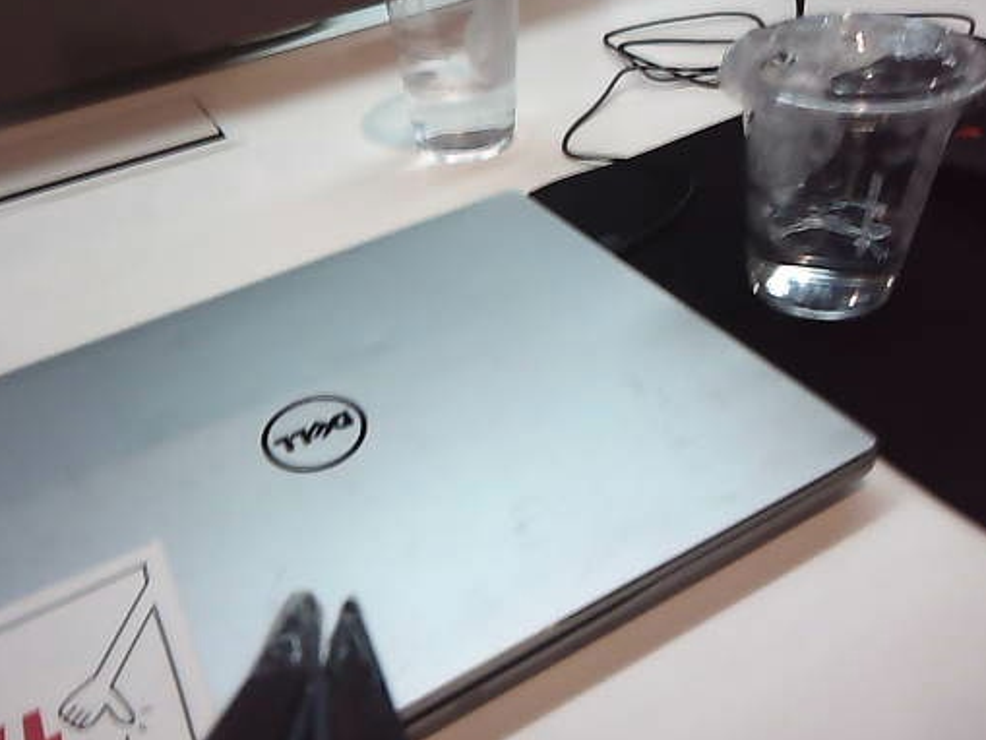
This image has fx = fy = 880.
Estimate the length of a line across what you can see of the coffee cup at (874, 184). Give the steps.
Real size: about 11.8 cm
Edge pixels: (852, 12), (889, 294)
Apparent size = sqrt((889 - 852)^2 + (294 - 12)^2) = 284 px
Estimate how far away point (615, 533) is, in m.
0.28
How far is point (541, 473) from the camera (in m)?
0.30
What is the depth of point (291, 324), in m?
0.39
